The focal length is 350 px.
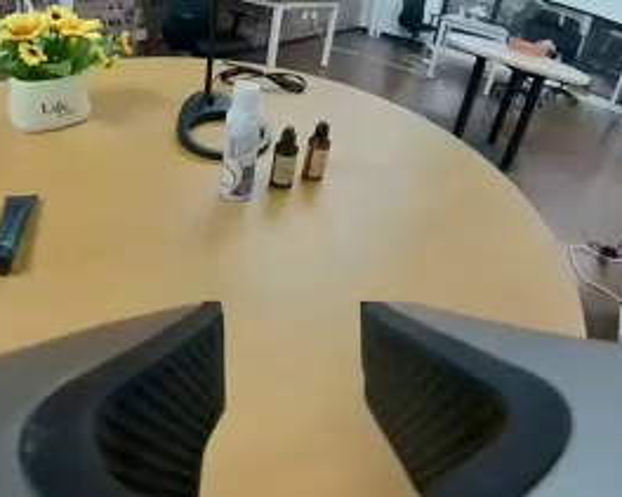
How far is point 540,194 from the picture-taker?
2237 mm

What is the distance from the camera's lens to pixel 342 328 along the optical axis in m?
0.325

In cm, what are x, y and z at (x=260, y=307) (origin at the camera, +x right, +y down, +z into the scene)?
(-4.4, 5.3, 32.3)

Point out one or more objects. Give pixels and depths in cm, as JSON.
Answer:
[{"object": "white bottle", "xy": [243, 140], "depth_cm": 36.3}]

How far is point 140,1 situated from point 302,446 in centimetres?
284.3

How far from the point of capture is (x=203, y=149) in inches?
18.42

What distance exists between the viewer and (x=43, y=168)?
0.378 m

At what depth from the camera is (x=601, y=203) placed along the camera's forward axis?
7.514ft

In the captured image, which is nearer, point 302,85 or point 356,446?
point 356,446

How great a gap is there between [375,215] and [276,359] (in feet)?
0.749

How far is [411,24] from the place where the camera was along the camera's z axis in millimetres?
4773

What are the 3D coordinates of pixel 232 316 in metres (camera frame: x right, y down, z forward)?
(-0.066, 0.060, 0.311)

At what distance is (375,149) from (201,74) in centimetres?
44.3

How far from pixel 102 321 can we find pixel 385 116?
630 millimetres

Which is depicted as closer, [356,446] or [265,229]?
[356,446]

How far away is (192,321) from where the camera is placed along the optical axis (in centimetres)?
11.1

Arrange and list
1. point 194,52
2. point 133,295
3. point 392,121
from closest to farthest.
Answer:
point 133,295, point 392,121, point 194,52

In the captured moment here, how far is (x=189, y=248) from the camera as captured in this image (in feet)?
1.155
